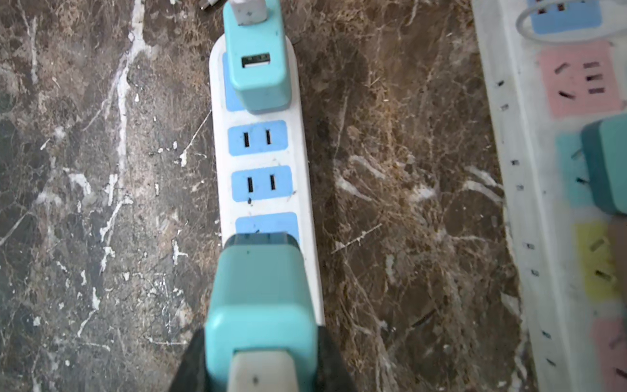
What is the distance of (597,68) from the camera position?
0.601 ft

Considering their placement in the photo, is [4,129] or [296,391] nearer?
[296,391]

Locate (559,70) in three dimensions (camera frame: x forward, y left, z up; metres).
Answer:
(0.182, -0.124, 0.062)

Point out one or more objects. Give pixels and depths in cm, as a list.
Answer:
- teal charger (258, 60): 13.3 cm
- plug (260, 300): 7.5 cm

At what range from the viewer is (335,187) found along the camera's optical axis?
206 millimetres

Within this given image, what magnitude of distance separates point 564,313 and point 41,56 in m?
0.35

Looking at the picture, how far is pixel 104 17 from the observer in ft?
0.65

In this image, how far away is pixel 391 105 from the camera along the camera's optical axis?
0.684 ft

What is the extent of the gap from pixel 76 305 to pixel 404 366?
20.8 centimetres

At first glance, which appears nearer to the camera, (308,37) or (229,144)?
(229,144)

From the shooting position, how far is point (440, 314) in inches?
8.24

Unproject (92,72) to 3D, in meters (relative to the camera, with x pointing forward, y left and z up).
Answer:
(0.199, 0.155, 0.081)

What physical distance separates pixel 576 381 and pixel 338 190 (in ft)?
0.45

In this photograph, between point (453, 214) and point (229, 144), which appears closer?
point (229, 144)

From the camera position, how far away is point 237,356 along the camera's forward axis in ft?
0.23

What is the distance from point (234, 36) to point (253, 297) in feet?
0.34

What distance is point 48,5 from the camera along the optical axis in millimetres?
197

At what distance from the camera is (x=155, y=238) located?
0.659 feet
